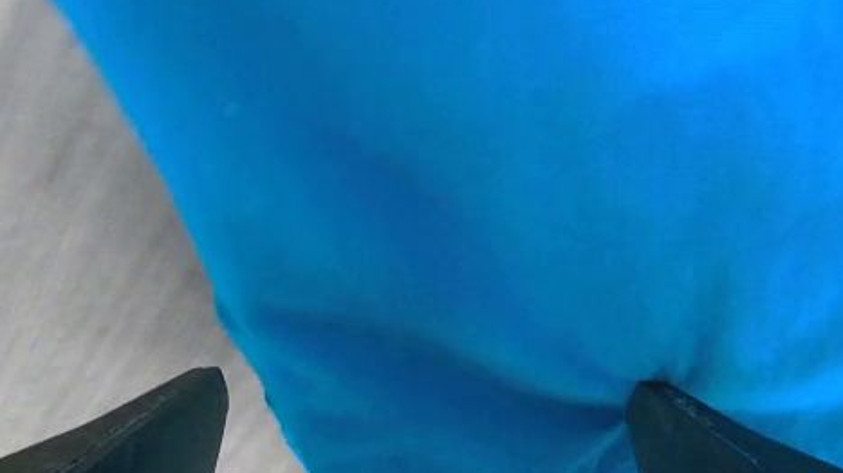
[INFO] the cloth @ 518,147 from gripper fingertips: 6 centimeters
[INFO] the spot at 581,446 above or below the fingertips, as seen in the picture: below
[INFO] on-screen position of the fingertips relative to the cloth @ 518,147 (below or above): below
